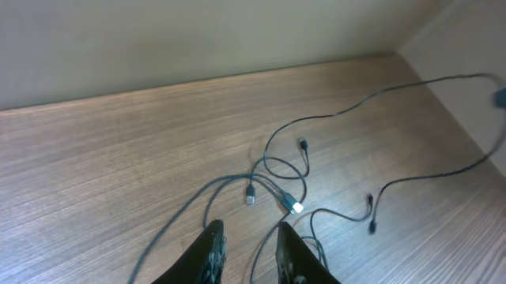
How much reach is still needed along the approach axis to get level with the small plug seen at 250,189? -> About 30.4 cm.
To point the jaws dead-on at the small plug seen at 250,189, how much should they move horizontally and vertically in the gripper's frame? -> The gripper should go 0.6 cm left and 20.5 cm down.
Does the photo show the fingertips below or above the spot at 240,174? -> In the photo, the fingertips are below the spot at 240,174.
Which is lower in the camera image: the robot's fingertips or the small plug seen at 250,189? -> The robot's fingertips are lower in the camera image.
